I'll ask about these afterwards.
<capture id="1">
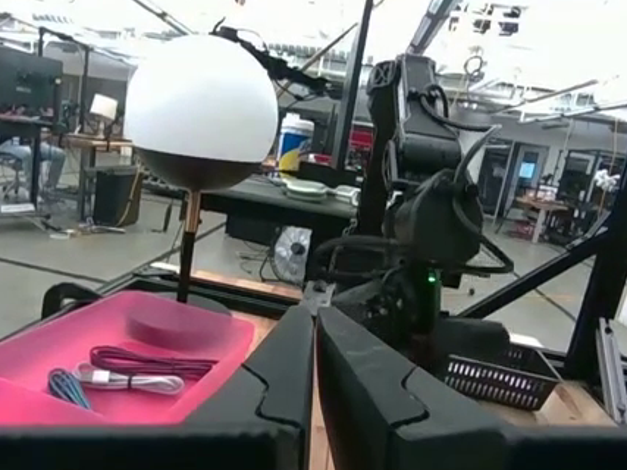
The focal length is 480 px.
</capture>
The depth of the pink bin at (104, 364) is 531 millimeters.
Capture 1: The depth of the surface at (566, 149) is 4859 millimeters.
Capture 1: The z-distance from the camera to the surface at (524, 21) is 4652 millimeters.
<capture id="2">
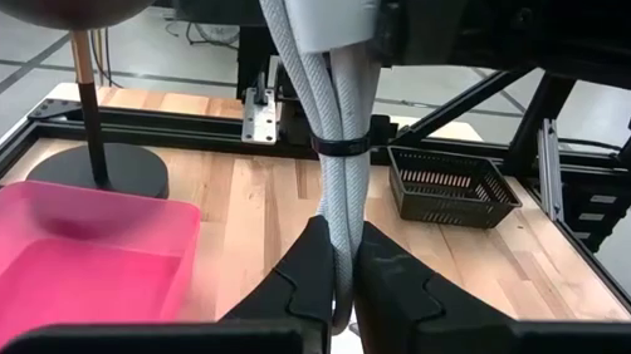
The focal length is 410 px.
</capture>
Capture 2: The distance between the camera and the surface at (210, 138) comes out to 589 millimeters.
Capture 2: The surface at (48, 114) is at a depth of 562 millimeters.
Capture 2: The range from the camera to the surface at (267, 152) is 602 millimeters.
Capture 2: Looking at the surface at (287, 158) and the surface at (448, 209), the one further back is the surface at (287, 158).
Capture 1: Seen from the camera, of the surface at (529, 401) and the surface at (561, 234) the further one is the surface at (561, 234).
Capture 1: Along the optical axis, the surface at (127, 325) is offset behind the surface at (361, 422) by 568 millimeters.
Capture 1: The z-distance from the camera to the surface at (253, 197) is 1239 millimeters.
